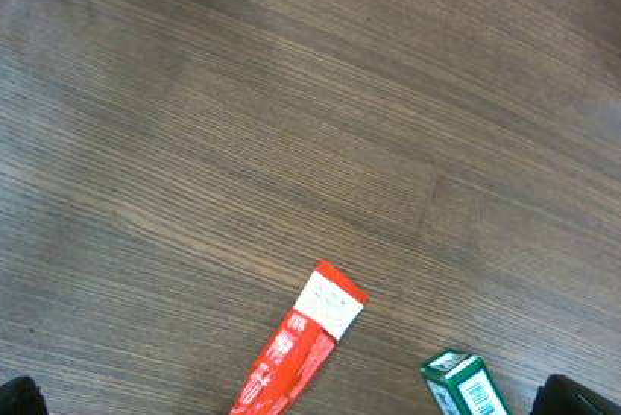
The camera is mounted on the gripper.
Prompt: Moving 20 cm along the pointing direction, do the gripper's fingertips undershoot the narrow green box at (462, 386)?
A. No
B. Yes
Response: A

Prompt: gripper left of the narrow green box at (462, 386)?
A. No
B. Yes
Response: B

